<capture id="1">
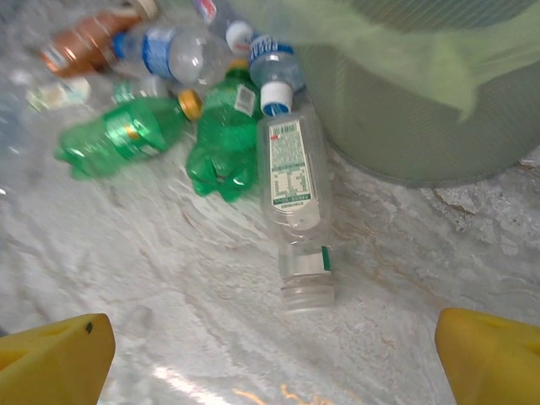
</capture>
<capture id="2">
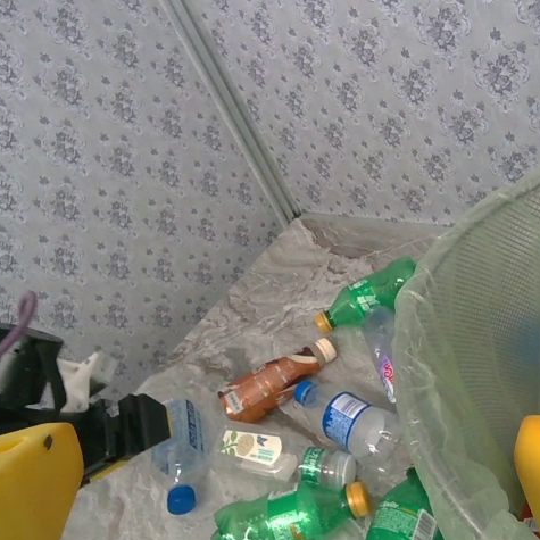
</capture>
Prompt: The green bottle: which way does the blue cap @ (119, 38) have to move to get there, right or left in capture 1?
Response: right

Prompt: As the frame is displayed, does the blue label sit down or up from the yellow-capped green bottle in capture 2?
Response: up

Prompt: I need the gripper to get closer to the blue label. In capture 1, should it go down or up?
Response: up

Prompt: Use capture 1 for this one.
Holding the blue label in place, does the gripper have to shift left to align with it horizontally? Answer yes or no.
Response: yes

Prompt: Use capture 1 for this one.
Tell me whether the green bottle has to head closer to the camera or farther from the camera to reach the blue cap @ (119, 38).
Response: farther

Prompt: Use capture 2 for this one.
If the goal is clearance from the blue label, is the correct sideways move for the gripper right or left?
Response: left

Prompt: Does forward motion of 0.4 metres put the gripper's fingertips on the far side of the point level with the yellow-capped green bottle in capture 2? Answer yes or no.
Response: yes

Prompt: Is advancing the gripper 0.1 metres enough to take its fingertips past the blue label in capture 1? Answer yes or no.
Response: no

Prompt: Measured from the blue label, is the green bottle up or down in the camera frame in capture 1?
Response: down

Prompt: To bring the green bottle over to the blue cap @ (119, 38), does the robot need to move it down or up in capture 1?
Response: up

